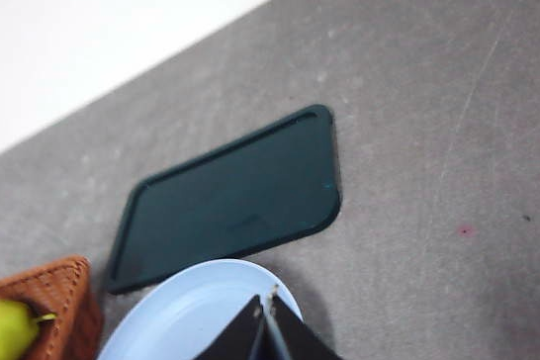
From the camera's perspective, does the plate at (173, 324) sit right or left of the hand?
left
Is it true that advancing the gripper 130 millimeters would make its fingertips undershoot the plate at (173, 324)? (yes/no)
yes
